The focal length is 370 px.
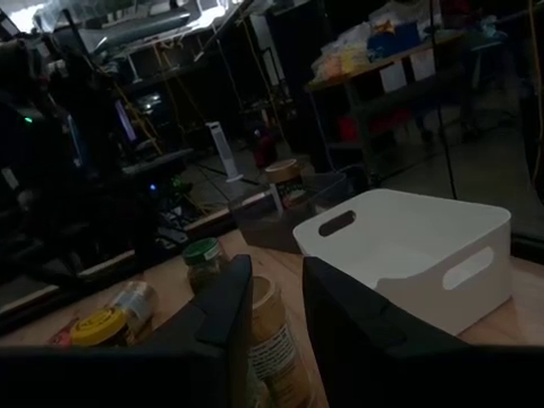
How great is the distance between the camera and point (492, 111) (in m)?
3.56

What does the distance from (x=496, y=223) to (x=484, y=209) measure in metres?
0.04

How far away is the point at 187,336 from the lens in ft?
0.20

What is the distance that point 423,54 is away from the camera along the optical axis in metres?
3.24

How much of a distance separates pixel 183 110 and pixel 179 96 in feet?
0.55

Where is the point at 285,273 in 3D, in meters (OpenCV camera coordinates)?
(0.017, 0.098, 0.518)

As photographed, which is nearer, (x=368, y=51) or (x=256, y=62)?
(x=368, y=51)

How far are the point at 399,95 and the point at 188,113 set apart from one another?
2458mm

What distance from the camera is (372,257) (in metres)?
0.49

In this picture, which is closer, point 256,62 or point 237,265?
point 237,265

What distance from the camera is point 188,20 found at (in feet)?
14.01

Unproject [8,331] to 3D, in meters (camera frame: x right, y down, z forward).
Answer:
(-0.486, 0.235, 0.638)

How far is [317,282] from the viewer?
0.296 ft

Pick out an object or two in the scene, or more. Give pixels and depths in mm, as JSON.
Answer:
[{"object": "white tray", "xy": [414, 255], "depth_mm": 458}]

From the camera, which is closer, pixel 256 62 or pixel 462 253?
pixel 462 253

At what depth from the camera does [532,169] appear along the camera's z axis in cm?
223.1

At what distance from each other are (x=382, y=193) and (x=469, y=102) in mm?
3582

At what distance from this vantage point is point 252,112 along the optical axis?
4.42 m
